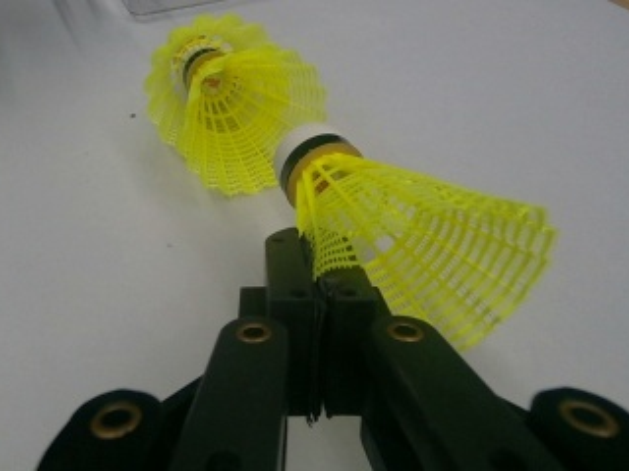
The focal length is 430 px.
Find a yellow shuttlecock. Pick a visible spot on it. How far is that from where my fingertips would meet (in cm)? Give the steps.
Where the fingertips would meet: pixel (302, 260), depth ≈ 11.2 cm
Yellow shuttlecock: pixel (232, 87), depth ≈ 21.3 cm
Ahead = object depth - fingertip depth = 21.3 - 11.2 = 10.1 cm
Right of the fingertips ≈ -2.7 cm
Down from the fingertips ≈ -8.1 cm
Total distance = √(ahead² + right² + down²) = √(10.1² + (-2.7)² + (-8.1)²) = 13.2 cm
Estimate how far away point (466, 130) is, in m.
0.236
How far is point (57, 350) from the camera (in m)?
0.149
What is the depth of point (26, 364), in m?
0.145
